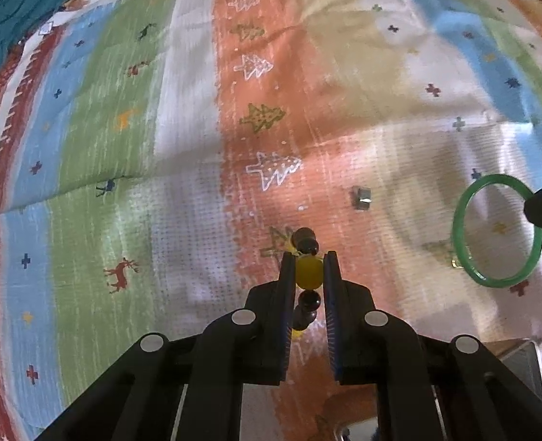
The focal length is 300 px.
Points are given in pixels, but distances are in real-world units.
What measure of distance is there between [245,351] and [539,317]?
268 mm

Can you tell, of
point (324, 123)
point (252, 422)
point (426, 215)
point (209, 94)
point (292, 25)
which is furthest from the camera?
point (292, 25)

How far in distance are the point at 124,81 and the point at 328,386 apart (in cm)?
36.5

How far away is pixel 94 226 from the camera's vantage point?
0.229m

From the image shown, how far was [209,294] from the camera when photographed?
21.0cm

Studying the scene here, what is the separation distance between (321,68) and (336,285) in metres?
0.261

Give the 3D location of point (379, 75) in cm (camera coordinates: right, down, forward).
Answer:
(11.4, -15.5, 27.3)

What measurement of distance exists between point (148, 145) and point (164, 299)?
0.141 m

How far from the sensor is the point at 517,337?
0.574 ft

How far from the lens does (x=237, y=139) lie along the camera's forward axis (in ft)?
0.840

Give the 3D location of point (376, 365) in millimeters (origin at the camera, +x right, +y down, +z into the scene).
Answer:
(26, 38, 66)

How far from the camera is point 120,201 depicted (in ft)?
0.741

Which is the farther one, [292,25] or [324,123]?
[292,25]

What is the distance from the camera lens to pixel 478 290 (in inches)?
7.92

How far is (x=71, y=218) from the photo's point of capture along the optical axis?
0.234 metres

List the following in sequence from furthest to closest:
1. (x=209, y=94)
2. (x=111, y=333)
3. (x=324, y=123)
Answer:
(x=209, y=94) → (x=324, y=123) → (x=111, y=333)

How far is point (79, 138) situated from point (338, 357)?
12.78 inches

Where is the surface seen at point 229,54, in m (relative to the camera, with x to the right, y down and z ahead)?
(-0.051, -0.183, 0.292)

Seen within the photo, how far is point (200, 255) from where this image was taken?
0.723 ft

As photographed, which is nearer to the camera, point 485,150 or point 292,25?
point 485,150

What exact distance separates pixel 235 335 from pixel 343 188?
0.185 m

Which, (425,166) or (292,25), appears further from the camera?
(292,25)

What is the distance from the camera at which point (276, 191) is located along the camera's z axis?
0.235 m
